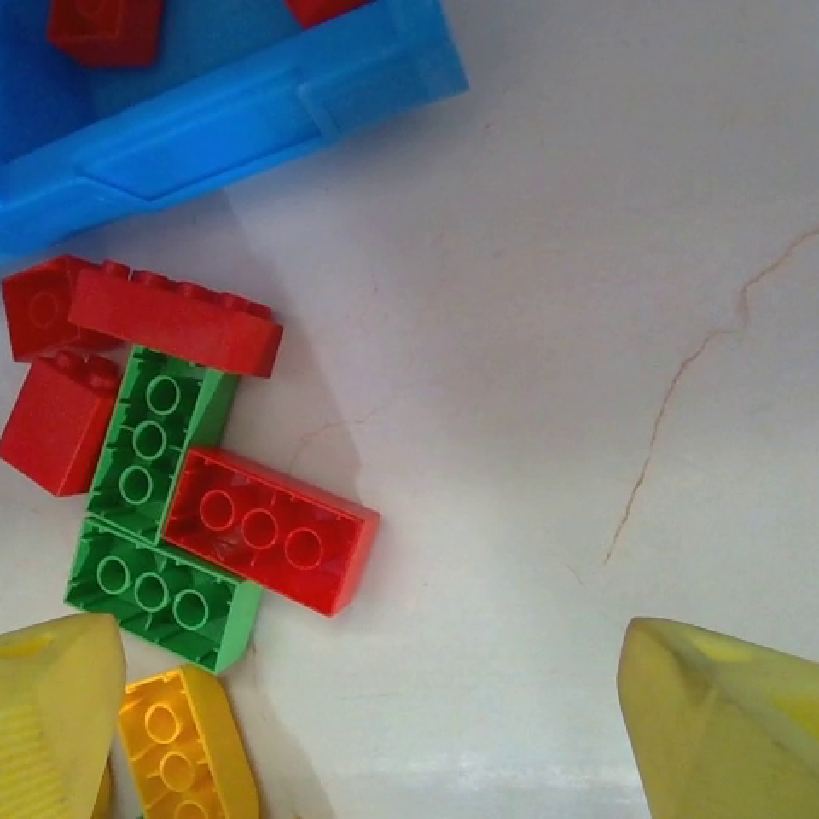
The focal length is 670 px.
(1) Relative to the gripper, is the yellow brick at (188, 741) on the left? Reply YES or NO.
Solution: YES
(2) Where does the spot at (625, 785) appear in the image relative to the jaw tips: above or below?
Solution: Below
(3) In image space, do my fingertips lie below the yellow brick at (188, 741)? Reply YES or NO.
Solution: NO
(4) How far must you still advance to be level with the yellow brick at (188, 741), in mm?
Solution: About 78 mm
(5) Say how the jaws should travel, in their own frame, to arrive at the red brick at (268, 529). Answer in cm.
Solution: Left 3.3 cm, down 5.8 cm, forward 10.5 cm
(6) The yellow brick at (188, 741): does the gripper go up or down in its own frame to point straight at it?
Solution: Down
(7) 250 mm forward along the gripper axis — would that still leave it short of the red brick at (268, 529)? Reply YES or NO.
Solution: NO
